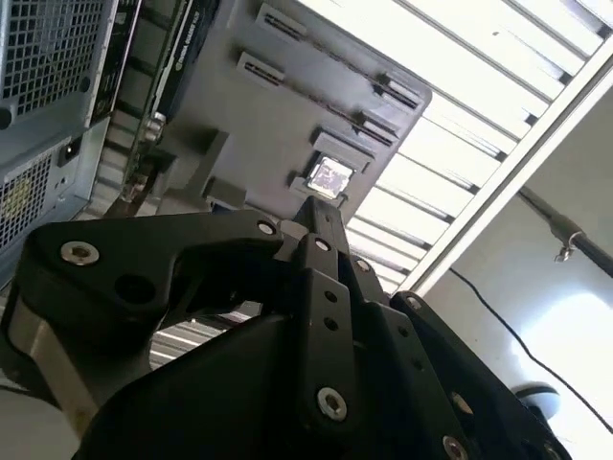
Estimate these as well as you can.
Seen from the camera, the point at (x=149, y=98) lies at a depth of 24.5 centimetres.
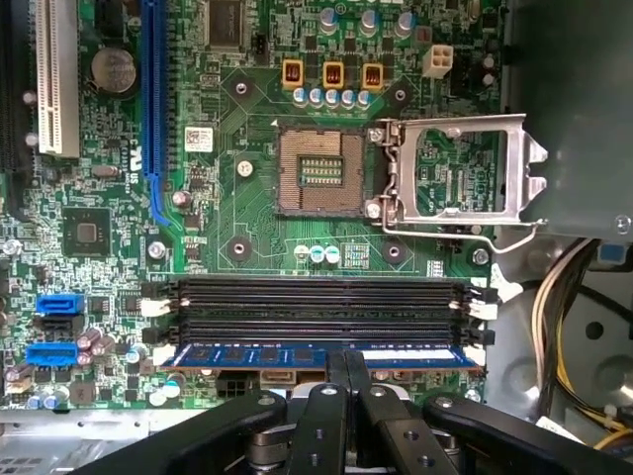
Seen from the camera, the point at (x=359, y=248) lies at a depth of 19.0 centimetres.
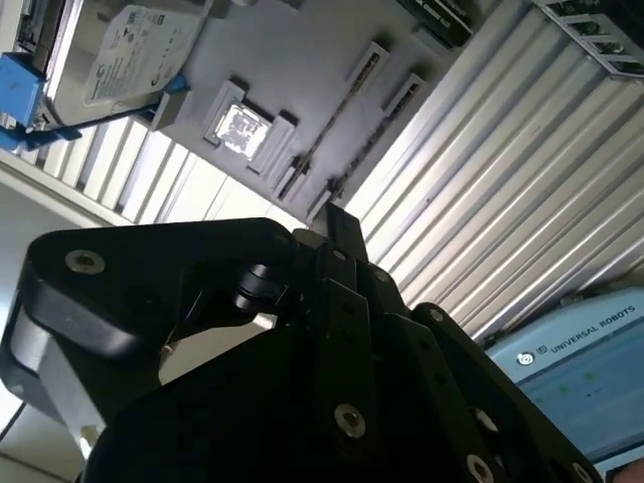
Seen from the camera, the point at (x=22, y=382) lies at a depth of 7.4 centimetres.
